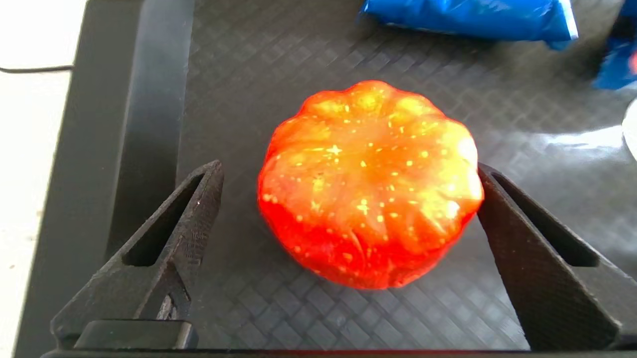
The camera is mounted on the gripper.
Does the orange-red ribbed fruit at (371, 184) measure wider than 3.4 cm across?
Yes.
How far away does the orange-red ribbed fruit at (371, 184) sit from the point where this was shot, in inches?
About 3.9 in from the camera.
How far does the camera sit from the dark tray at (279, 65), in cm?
Roughly 17.5 cm.
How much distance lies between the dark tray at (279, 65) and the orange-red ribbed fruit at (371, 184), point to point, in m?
0.104 m
